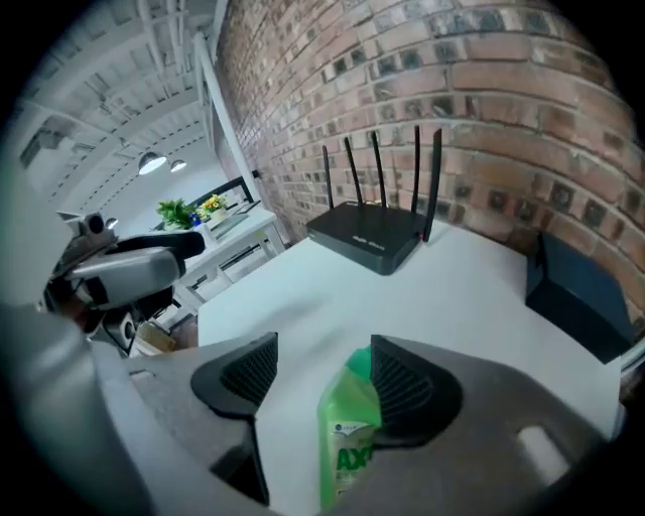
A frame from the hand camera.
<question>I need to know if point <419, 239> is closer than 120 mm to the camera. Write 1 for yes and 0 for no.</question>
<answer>0</answer>
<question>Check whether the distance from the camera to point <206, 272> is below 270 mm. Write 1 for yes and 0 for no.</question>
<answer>0</answer>
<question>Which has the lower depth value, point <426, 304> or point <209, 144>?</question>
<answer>point <426, 304></answer>
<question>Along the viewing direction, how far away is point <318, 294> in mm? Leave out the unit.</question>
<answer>263</answer>
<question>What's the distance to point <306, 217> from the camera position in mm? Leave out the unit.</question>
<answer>999</answer>
